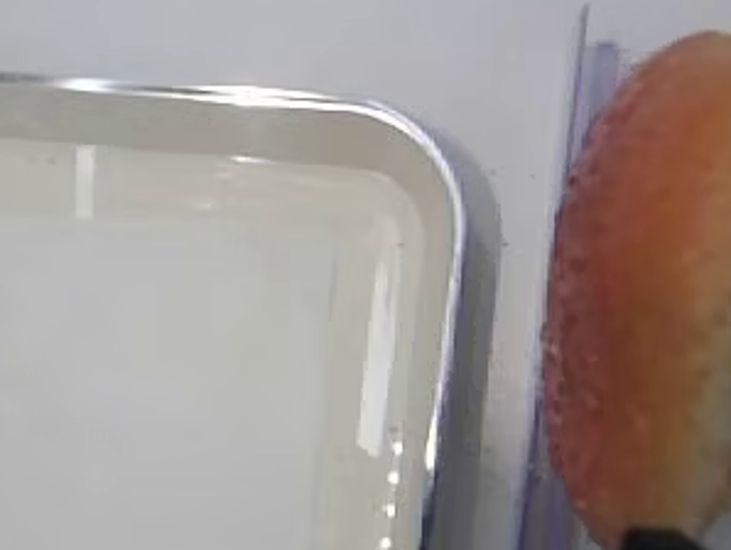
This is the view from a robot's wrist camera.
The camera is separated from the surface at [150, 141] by 29.2 centimetres.
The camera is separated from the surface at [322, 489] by 28.0 centimetres.
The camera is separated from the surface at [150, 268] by 29.2 centimetres.
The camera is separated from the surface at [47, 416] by 28.9 centimetres.
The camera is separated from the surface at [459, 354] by 28.1 centimetres.
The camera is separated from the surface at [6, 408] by 29.0 centimetres.
